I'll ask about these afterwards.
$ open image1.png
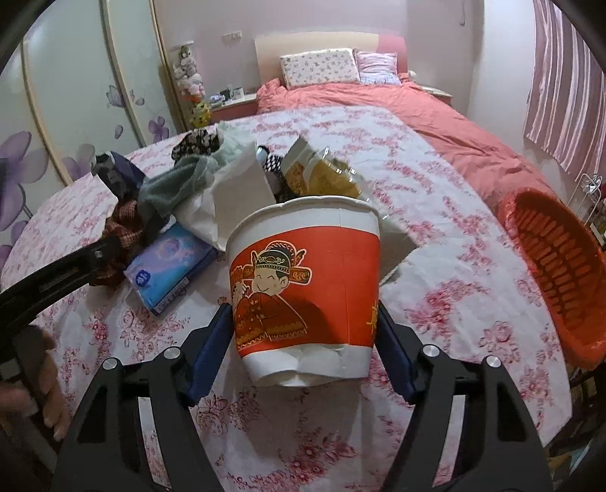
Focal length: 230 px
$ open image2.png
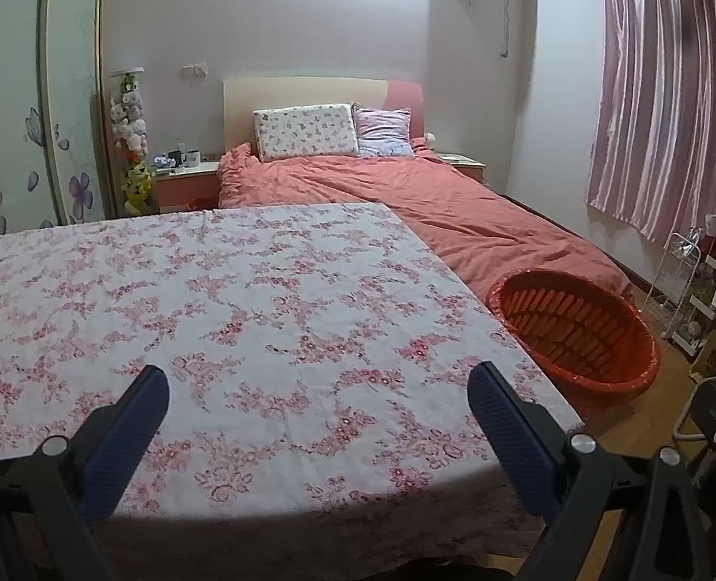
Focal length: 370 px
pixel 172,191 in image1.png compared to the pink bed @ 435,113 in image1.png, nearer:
pixel 172,191 in image1.png
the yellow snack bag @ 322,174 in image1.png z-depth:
0.176 m
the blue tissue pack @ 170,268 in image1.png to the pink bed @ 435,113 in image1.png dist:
1.600 m
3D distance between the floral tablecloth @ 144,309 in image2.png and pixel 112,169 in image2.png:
2.268 m
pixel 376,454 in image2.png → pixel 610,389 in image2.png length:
0.272 m
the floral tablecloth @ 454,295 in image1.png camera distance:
0.136 m
